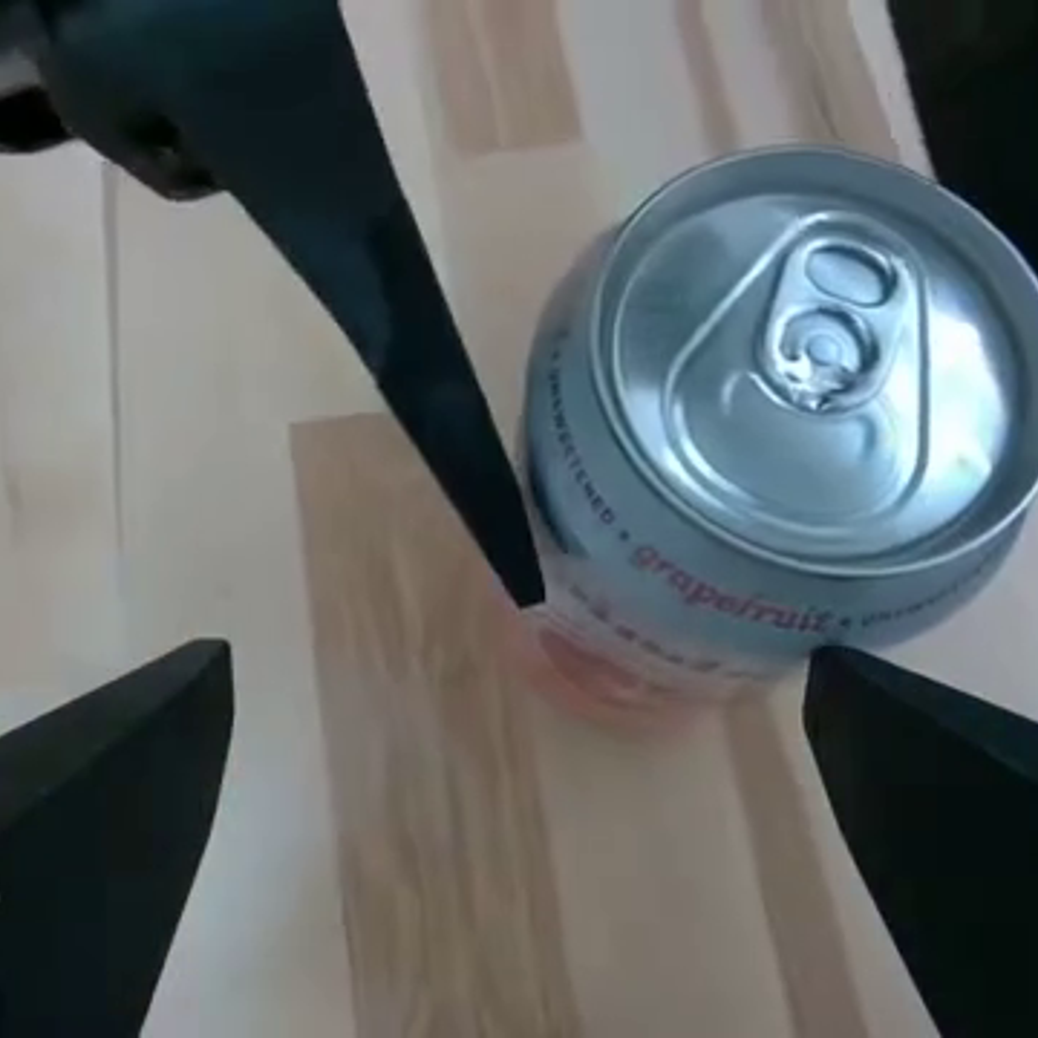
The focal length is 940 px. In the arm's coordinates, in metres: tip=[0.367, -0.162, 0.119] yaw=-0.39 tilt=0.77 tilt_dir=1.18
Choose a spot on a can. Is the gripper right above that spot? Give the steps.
Can: pixel (797, 344)
Where the gripper would land: (483, 812)
Gap right in the picture ~ 0.031 m
Gap up in the picture ~ 0.037 m
Picture right, in the arm's axes = (cos(yaw), sin(yaw)) = (cos(-0.39), sin(-0.39)) = (0.925, -0.380)
Picture up, in the arm's axes = (-sin(yaw), cos(yaw)) = (0.380, 0.925)
Move = gap right * picture right + gap up * picture up = 0.031 * (0.925, -0.380) + 0.037 * (0.380, 0.925) = (0.043, 0.022) m
Goal = tip + move = (0.367, -0.162) + (0.043, 0.022) = (0.410, -0.140) m
Distance to move = sqrt(0.043**2 + 0.022**2) = 0.048 m
Lined up (within 0.02 m)? 0.048 >= 0.02, so no
